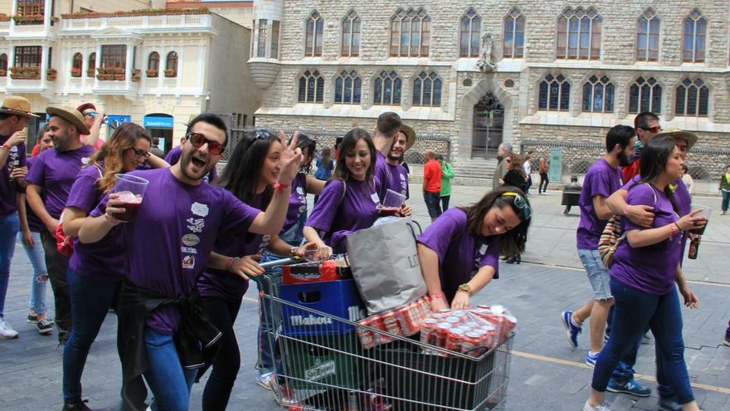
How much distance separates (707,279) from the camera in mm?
10312

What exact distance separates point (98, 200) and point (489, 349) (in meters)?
2.29

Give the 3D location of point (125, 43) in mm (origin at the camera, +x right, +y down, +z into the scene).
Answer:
(-13148, -8887, 37625)

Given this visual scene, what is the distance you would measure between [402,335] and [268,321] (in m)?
0.69

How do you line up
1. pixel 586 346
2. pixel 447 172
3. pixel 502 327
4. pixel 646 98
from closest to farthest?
pixel 502 327 → pixel 586 346 → pixel 447 172 → pixel 646 98

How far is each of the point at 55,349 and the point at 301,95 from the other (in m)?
33.2

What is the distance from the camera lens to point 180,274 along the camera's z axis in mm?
3115

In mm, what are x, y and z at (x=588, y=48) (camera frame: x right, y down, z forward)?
(11099, -7784, 34000)

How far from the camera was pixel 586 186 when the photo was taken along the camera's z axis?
5.57 metres

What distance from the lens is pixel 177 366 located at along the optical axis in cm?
305

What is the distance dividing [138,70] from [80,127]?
34.7m

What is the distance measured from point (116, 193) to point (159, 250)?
1.08 ft

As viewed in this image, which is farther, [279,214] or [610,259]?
[610,259]

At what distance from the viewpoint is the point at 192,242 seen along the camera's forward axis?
3.13 meters

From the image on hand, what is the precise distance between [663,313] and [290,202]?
2838 millimetres

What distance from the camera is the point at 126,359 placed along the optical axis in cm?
300

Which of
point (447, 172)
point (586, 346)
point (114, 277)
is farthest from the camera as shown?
point (447, 172)

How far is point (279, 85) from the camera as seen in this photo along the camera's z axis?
37.9m

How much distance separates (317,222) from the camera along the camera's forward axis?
447 cm

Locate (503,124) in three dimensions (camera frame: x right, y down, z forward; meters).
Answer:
(7.17, -4.22, 35.56)

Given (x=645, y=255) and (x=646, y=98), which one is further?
(x=646, y=98)

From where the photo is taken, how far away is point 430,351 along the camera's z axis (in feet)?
9.21
